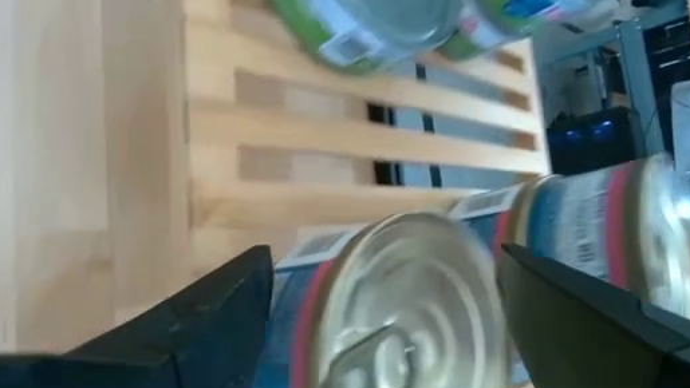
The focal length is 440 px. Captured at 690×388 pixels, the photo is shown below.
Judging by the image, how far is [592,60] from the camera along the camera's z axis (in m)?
2.753

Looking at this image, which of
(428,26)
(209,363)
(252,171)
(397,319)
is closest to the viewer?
(209,363)

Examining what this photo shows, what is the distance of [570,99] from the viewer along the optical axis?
279.8 centimetres

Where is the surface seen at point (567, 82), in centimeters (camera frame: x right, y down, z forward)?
(142.9, -71.9, 282.2)

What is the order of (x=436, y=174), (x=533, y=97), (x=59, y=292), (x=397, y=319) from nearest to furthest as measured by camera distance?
(x=397, y=319) < (x=436, y=174) < (x=59, y=292) < (x=533, y=97)

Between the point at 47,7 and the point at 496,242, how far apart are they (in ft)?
0.964

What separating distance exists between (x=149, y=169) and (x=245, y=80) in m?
0.164

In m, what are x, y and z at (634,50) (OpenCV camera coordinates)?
(1.636, -0.814, 2.479)

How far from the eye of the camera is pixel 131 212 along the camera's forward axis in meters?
0.279

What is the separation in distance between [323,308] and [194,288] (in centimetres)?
3.8

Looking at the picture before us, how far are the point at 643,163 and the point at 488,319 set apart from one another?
0.081m

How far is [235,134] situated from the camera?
154 mm

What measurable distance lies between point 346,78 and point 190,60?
6.7cm

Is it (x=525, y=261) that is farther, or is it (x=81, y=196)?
(x=81, y=196)

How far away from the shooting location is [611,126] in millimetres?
2378

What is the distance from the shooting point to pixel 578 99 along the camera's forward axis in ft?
9.094

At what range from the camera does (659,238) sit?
14.3 centimetres

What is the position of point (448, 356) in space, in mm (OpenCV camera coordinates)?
(30, 47, 127)

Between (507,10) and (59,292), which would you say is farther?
(59,292)

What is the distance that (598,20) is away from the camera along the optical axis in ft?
10.131

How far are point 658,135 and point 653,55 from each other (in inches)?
17.54

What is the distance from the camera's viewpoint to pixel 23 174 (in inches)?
9.61

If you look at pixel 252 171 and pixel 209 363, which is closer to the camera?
pixel 209 363
